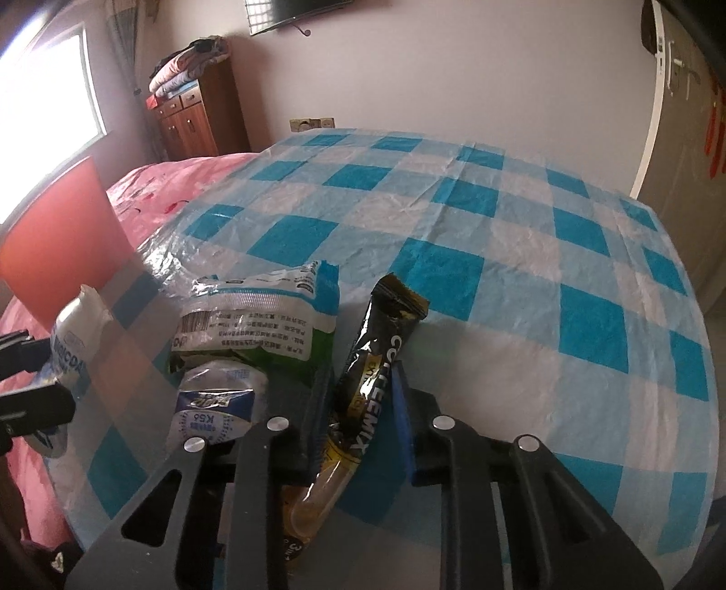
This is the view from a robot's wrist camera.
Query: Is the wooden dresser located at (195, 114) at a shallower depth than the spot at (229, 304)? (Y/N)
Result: N
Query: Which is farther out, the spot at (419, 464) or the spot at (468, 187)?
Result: The spot at (468, 187) is further.
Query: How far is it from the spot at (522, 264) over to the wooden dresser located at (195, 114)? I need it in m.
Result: 2.200 m
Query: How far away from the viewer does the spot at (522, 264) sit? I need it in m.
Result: Its depth is about 0.171 m.
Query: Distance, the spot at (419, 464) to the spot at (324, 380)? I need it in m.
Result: approx 0.051 m
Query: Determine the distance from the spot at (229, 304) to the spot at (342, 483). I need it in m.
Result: Looks like 0.098 m.
